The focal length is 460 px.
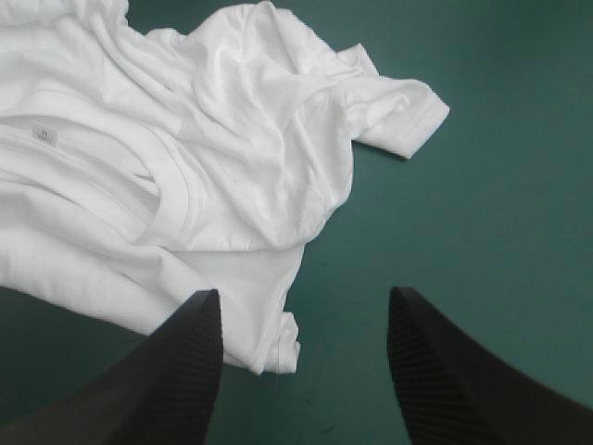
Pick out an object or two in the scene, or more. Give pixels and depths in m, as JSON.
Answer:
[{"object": "short sleeve", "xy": [398, 115], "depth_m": 0.333}]

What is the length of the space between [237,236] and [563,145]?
25.0cm

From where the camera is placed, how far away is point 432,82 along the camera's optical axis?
34.4cm

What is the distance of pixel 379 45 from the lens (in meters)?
0.346

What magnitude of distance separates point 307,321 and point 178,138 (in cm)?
15.3

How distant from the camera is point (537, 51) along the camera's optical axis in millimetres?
355

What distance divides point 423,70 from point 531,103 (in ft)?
0.278

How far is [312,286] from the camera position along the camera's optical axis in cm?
31.3

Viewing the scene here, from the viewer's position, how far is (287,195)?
312 millimetres

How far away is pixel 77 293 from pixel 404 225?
8.81 inches

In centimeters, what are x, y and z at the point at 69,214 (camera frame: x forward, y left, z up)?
(30.1, 14.7, -0.9)

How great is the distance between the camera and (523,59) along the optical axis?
35.3 centimetres

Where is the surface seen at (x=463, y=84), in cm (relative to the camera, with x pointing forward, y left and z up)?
(34.6, -12.6, 8.7)

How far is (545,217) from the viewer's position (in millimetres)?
333

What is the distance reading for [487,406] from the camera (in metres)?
0.068
